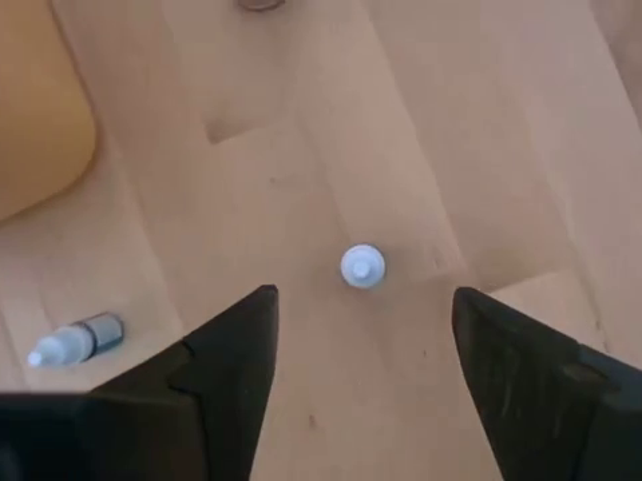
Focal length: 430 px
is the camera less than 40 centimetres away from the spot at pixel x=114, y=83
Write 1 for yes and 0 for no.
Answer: 1
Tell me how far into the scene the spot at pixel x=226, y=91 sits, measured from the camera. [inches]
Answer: 8.5 inches
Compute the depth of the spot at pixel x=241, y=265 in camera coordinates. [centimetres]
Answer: 21.4 centimetres
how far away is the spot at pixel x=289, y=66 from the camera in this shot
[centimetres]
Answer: 21.1 centimetres
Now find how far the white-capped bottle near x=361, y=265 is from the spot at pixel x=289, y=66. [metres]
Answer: 0.107 metres
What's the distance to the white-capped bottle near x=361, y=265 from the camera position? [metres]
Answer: 0.171 metres
